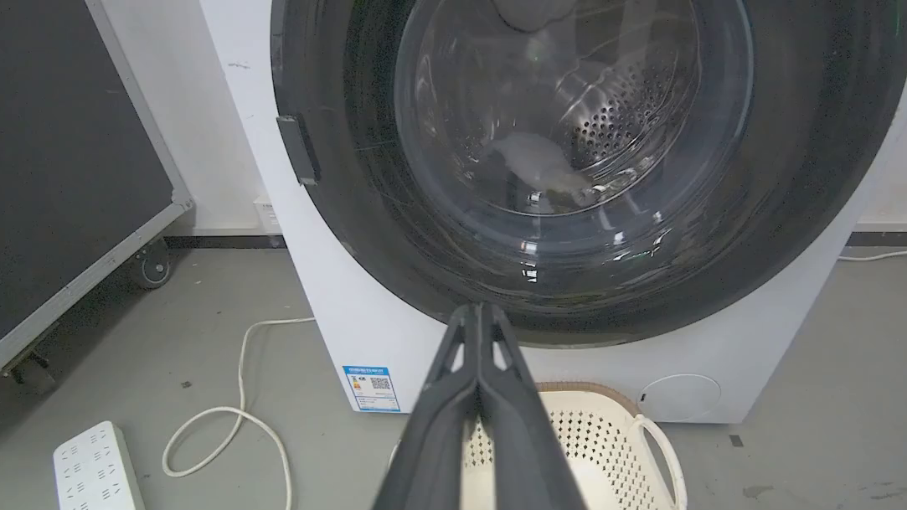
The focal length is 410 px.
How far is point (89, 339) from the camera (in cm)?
92.0
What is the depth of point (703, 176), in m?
0.385
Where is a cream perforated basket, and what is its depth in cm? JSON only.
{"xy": [600, 424], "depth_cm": 56.0}
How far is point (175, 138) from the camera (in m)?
0.999
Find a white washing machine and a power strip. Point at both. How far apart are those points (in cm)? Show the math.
White washing machine: pixel (590, 162), depth: about 42.8 cm
Power strip: pixel (102, 509), depth: about 57.0 cm
Offset across the image: about 81.4 cm
Depth offset = 57.0 - 42.8 = 14.2 cm
Total distance = sqrt(offset across the image^2 + depth offset^2) = sqrt(81.4^2 + 14.2^2) = 82.6 cm
